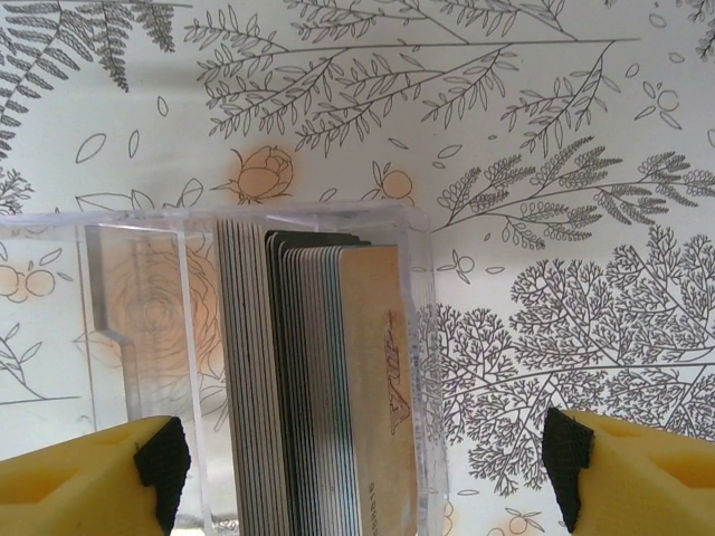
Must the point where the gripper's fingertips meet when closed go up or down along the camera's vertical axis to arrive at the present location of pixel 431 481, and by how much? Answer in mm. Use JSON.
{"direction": "down", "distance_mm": 41}

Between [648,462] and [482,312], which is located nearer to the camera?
[648,462]

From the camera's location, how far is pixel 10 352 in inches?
5.45

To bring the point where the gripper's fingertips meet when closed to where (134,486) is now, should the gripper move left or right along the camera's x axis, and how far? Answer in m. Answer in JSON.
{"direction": "left", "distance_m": 0.040}

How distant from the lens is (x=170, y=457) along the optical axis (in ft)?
0.28

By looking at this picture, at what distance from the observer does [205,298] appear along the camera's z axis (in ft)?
0.47

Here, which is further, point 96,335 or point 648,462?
point 96,335

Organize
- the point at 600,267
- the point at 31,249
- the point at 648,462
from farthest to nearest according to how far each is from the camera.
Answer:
the point at 600,267, the point at 31,249, the point at 648,462

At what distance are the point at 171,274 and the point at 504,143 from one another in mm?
123

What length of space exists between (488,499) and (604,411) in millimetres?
54

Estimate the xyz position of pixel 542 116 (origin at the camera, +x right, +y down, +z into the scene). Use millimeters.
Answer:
(65, -54, 155)

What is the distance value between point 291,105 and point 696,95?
0.493 feet

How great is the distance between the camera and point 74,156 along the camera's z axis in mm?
139

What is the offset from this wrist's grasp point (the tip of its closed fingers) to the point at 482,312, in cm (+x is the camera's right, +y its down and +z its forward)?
(4.2, -2.0, 6.1)

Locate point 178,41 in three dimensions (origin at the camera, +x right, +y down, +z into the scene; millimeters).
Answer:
(-60, -74, 142)

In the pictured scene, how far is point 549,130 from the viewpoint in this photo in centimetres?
15.6

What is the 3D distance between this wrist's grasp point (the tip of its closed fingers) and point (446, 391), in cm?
6.8

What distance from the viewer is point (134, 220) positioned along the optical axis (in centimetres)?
14.2

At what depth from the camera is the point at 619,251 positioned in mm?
160

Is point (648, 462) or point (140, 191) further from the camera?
point (140, 191)

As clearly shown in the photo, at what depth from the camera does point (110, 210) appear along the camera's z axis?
14.1 cm

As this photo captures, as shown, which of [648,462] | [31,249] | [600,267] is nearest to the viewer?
[648,462]

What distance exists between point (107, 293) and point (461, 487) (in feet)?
0.46

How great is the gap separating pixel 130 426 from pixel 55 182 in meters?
0.10

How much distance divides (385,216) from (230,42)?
0.254 ft

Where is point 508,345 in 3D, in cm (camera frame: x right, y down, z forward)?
(5.3, 2.8, 15.6)

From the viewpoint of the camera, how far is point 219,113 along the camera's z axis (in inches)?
5.66
